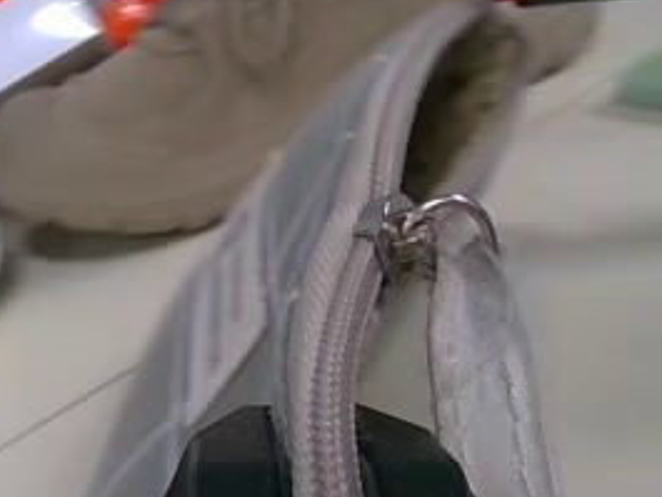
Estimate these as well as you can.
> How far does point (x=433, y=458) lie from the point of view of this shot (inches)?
It's roughly 3.0 inches from the lens.
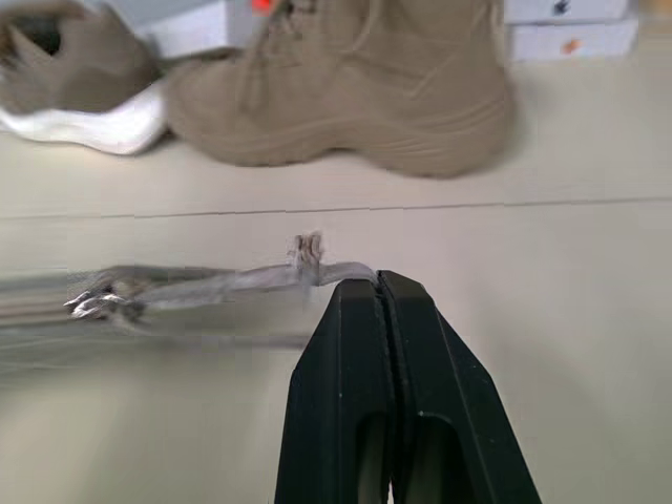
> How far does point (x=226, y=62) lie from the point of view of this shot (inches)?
It's roughly 12.3 inches from the lens.
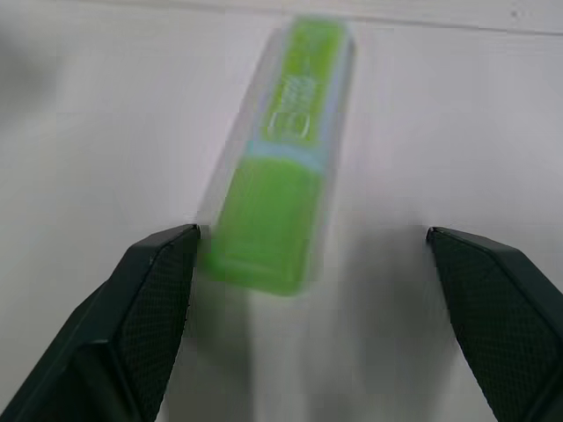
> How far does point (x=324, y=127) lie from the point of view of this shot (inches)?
It's roughly 4.6 inches from the lens.
